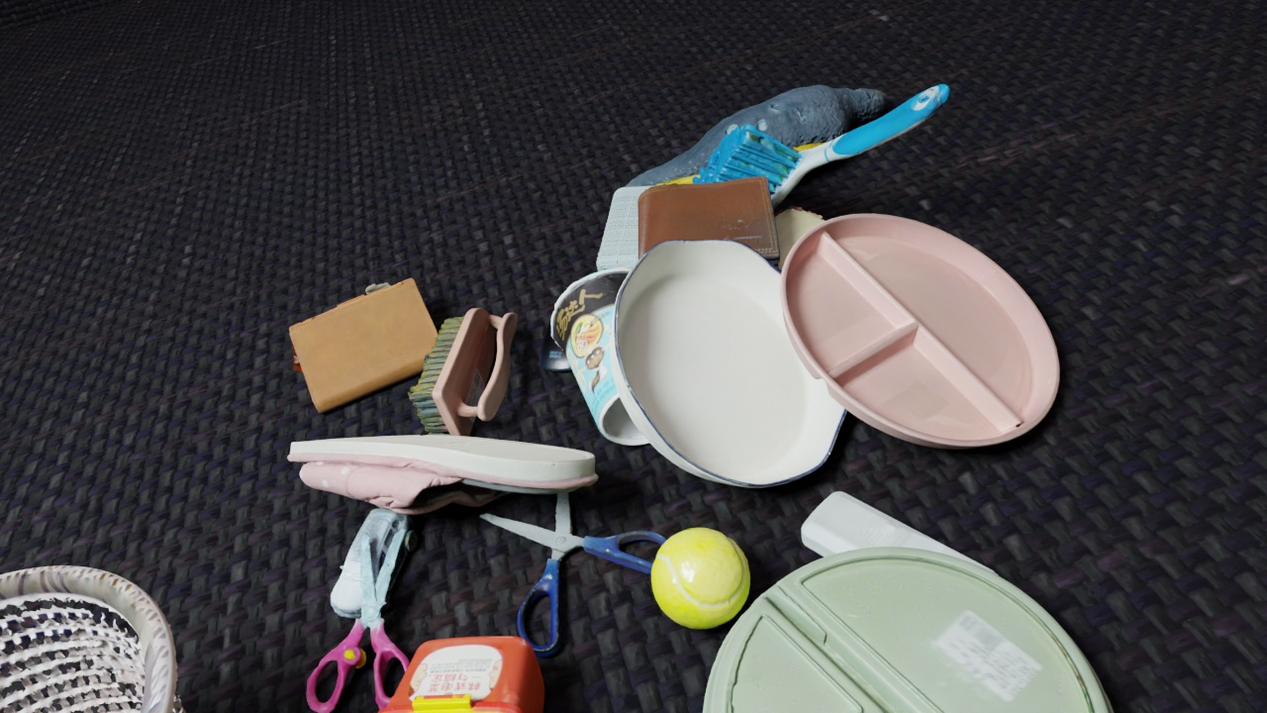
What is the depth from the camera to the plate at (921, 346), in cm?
71.5
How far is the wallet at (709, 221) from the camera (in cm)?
80.4
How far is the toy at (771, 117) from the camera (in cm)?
101.7
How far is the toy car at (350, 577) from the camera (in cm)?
68.2
